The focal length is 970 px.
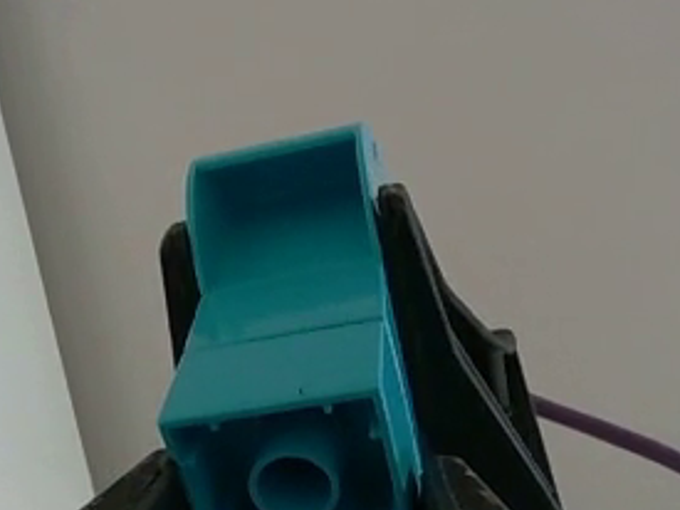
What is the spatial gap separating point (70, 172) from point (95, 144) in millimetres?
29

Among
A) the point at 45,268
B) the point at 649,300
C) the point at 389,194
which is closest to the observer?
the point at 389,194

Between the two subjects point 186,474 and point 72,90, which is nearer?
point 186,474

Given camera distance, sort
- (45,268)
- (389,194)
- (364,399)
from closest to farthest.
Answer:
1. (364,399)
2. (389,194)
3. (45,268)

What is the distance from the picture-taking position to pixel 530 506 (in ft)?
0.600

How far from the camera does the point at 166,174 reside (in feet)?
2.527

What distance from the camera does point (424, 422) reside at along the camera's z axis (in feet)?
0.578

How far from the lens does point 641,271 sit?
71.4 centimetres

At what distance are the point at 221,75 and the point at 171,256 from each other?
62.6 cm

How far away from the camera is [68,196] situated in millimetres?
776

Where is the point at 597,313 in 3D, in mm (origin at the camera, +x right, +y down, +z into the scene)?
(190, 43, 712)

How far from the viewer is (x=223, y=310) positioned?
152mm

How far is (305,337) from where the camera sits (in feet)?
0.461

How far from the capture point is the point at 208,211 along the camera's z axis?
0.563ft

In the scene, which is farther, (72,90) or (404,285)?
(72,90)

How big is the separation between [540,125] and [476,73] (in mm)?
63

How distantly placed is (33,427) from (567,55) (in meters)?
0.471

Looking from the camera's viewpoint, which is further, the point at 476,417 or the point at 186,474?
the point at 476,417

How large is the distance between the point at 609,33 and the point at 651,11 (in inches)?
1.39

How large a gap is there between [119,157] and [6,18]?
151 millimetres

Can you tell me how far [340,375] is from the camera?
13.0 cm

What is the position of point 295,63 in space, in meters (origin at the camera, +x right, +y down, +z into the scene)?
(-0.034, -0.146, 0.771)

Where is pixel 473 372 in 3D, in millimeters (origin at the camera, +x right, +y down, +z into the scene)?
(25, 22, 178)
